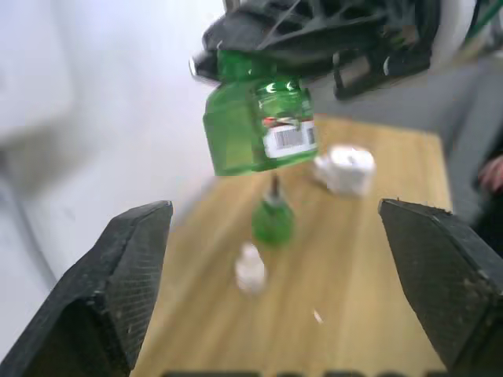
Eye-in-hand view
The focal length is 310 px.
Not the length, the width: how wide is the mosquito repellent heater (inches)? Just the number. 2.9
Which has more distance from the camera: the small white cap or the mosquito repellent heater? mosquito repellent heater
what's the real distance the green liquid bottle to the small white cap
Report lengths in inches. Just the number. 8.1
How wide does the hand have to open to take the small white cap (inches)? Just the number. 1.0
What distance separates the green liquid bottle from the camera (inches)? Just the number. 4.0
